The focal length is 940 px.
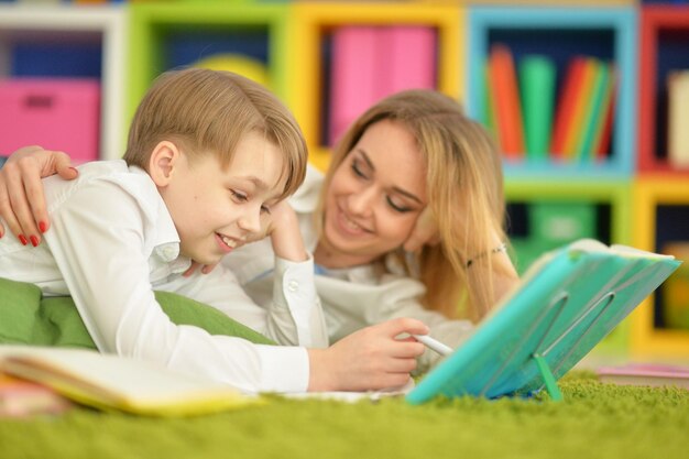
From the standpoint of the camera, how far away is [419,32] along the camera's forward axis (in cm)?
281

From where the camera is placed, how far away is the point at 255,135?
1229 mm

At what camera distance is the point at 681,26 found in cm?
285

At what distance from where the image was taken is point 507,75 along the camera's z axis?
2793 mm

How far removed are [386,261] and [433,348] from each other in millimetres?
673

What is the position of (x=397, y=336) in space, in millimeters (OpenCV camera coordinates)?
(70, 141, 1233)

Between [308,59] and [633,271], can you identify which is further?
[308,59]

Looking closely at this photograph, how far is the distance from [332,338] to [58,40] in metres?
1.93

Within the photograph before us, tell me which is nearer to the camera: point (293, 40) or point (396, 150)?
point (396, 150)

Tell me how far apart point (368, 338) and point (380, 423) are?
33 centimetres

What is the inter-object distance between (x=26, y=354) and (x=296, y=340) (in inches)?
25.1

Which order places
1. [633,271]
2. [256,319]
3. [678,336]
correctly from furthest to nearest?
[678,336], [256,319], [633,271]

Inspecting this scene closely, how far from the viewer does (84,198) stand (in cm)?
110

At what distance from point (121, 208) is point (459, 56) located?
6.19 feet

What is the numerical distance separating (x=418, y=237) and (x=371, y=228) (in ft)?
0.30

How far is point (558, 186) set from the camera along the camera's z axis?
278 cm

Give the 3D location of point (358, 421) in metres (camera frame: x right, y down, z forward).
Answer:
(0.01, 0.16, 0.78)

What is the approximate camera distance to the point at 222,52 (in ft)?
10.7

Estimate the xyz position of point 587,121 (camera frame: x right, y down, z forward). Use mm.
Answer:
(725, -322, 2793)

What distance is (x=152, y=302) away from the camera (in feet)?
3.36

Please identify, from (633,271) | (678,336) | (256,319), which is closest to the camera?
(633,271)

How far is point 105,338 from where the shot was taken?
41.6 inches
